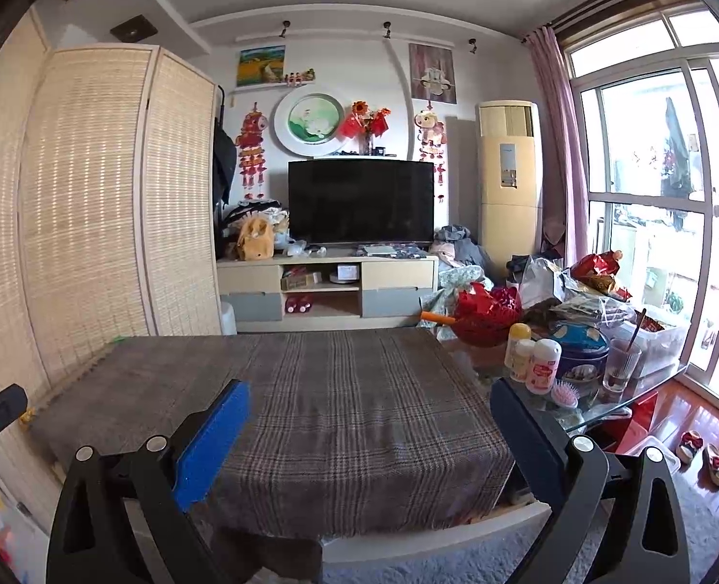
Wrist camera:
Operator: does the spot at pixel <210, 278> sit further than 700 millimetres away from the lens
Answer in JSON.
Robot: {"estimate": true}
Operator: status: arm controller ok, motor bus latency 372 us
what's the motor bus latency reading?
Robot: 372 us
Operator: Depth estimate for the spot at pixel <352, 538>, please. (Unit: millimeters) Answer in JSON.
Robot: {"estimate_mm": 434}
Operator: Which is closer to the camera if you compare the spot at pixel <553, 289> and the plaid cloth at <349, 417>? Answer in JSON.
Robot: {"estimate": "plaid cloth at <349, 417>"}
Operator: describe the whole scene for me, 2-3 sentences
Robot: It's a living room with a black TV on a low cabinet and a wall hung with pictures, a round framed piece and red festive decorations. A woven folding screen stands on the left, and a glass table piled with bottles, bags and containers is on the right by large windows with a pinkish curtain. A dark plaid cloth covers the surface in the foreground, with a black and blue gripper on either side.
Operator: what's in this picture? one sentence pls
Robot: A cluttered living room with a plaid cloth spread over a flat surface in front, a TV on a low cabinet behind it, and two gripper arms at the bottom of the view.
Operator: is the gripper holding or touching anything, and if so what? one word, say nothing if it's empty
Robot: Nothing
